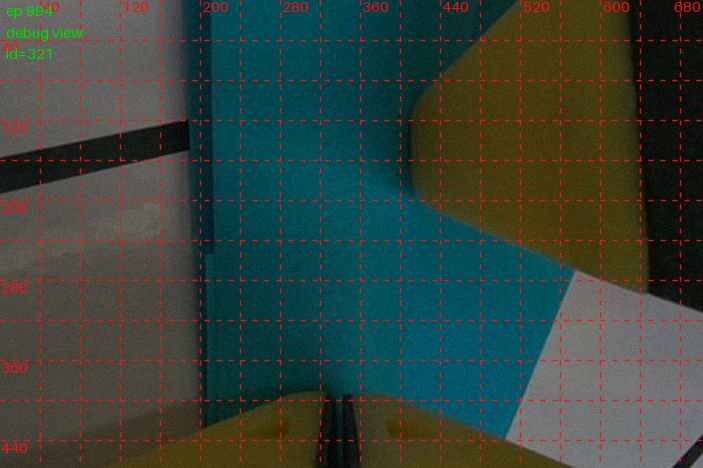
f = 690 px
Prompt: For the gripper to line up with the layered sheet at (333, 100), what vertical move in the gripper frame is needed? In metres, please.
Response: 0.037 m up

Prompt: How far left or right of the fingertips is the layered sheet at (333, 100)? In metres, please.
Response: 0.001 m left

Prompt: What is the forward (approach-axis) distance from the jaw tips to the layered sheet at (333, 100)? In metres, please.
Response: 0.027 m

